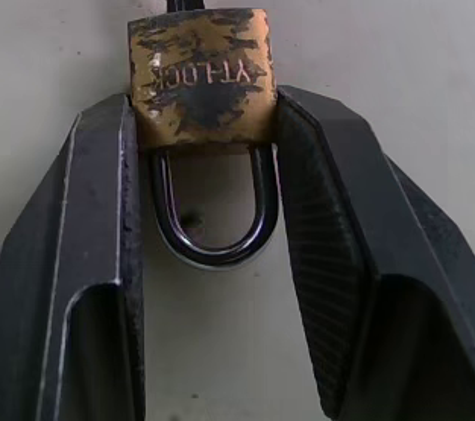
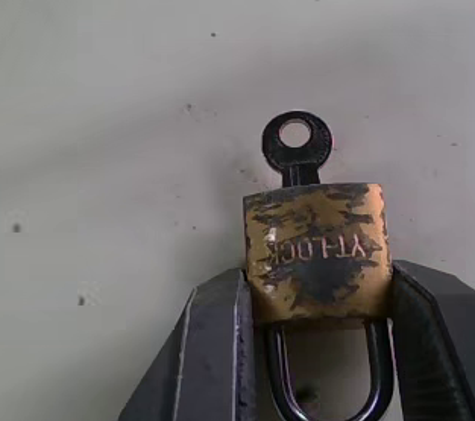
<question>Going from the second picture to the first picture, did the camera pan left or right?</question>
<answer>right</answer>
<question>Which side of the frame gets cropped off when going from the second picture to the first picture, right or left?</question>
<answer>left</answer>
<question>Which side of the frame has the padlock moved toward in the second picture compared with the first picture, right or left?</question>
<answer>right</answer>
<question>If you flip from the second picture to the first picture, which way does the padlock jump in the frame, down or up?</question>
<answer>up</answer>
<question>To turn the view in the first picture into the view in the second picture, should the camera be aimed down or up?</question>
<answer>up</answer>
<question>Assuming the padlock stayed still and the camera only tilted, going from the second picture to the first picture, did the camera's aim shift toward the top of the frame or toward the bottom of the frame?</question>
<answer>toward the bottom of the frame</answer>
